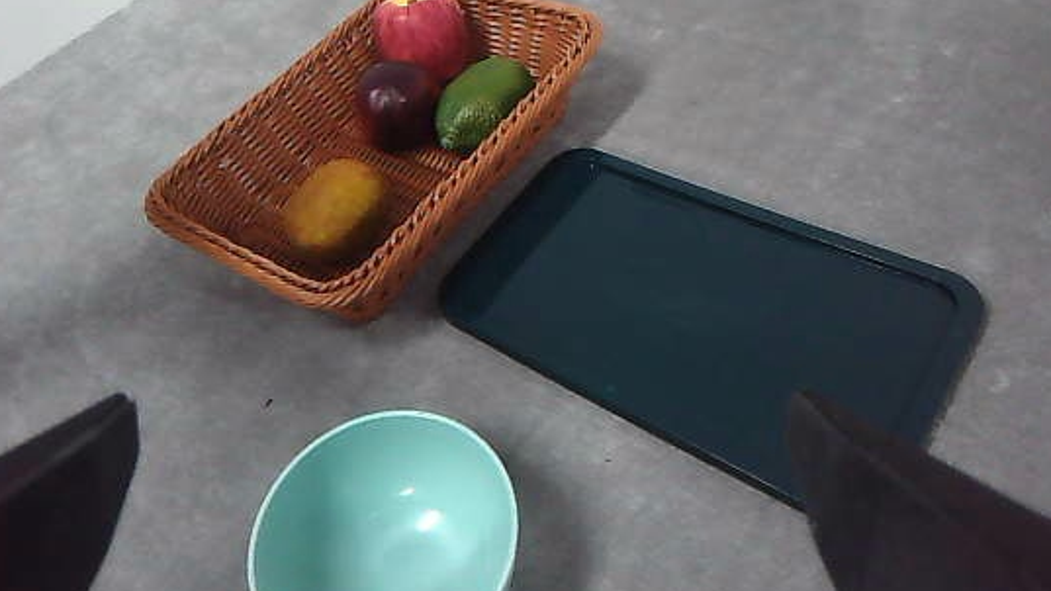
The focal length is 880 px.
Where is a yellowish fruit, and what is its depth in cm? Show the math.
Location: (335, 204)
Edge pixels: (296, 250), (377, 169)
Span in pixels = sqrt((377 - 296)^2 + (250 - 169)^2) = 115 px
Actual span: about 7.1 cm
Distance from the camera = focal length * actual span / span in pixels = 880 * 7.1 / 115 = 54.3 cm
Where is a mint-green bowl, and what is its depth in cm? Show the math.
Location: (384, 541)
Edge pixels: (249, 545), (517, 545)
Span in pixels = 517 - 249 = 268 px
Actual span: about 12.1 cm
Distance from the camera = focal length * actual span / span in pixels = 880 * 12.1 / 268 = 39.7 cm
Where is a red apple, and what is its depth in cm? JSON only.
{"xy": [421, 30], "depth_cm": 62.0}
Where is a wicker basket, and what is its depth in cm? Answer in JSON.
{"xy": [243, 163], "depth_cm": 61.1}
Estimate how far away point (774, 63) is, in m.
0.63
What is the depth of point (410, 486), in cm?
43.9
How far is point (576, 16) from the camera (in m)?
0.60
